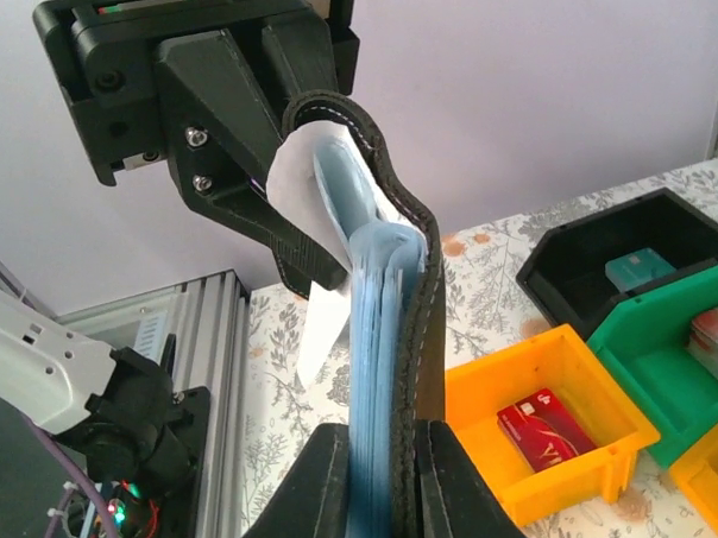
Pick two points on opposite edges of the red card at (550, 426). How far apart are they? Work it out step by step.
Actual size: about 5.2 cm
Edges: (521, 449), (568, 413)
Apparent size = sqrt((568 - 521)^2 + (449 - 413)^2) = 59 px
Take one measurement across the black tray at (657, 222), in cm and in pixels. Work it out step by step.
Actual size: about 18.6 cm
Edges: (534, 302), (703, 212)
Apparent size = sqrt((703 - 534)^2 + (302 - 212)^2) = 191 px
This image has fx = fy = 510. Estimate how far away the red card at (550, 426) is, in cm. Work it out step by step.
Distance from the camera = focal length * actual size / apparent size = 510 * 5.2 / 59 = 44.9 cm
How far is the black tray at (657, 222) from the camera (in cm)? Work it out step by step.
Distance from the camera = focal length * actual size / apparent size = 510 * 18.6 / 191 = 49.7 cm
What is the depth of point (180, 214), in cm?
67.2
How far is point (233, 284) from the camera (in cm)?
72.3
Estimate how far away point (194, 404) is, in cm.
56.3
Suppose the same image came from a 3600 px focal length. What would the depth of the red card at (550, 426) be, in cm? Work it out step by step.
Distance from the camera = focal length * actual size / apparent size = 3600 * 5.2 / 59 = 317.3 cm
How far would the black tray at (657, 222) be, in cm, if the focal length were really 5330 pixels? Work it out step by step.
Distance from the camera = focal length * actual size / apparent size = 5330 * 18.6 / 191 = 519.0 cm
